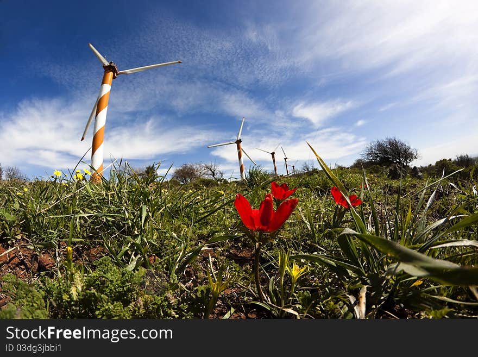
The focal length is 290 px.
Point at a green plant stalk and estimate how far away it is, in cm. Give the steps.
Position in the image: (257, 269)
Opposite edges: (259, 233), (259, 301)
Apparent size = 301 - 233 = 68 px
Real size: about 7.8 cm
Depth = focal length * real size / apparent size = 290 * 7.8 / 68 = 33.3 cm
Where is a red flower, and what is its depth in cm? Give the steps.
Position in the image: (264, 213)
Opposite edges: (237, 211), (290, 213)
Apparent size = sqrt((290 - 237)^2 + (213 - 211)^2) = 53 px
Real size: about 5.7 cm
Depth = focal length * real size / apparent size = 290 * 5.7 / 53 = 31.2 cm
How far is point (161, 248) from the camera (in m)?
0.482
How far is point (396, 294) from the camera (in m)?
0.342
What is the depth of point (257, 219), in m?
0.313
